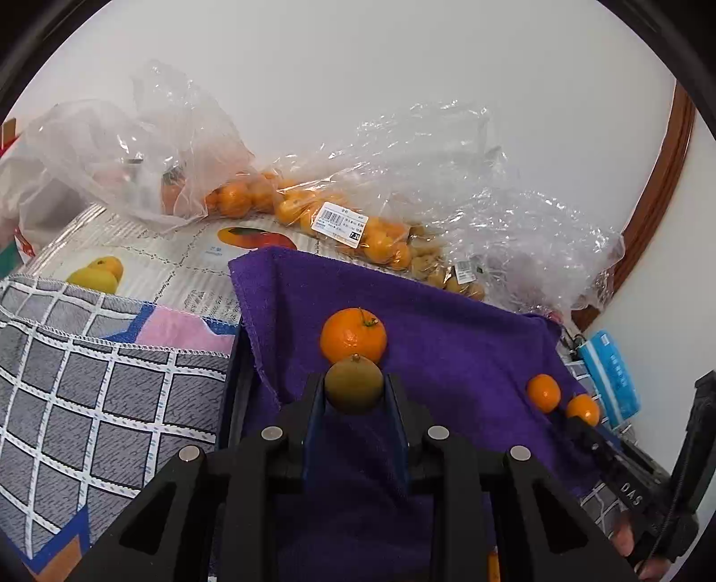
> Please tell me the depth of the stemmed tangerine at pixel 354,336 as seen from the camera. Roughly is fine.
16 centimetres
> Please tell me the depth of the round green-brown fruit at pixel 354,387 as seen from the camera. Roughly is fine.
11 centimetres
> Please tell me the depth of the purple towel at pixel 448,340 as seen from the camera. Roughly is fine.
24 centimetres
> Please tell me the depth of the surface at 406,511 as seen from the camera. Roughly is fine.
12 centimetres
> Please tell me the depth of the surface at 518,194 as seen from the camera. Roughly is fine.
27 centimetres
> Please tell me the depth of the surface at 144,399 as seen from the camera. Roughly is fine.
11 centimetres
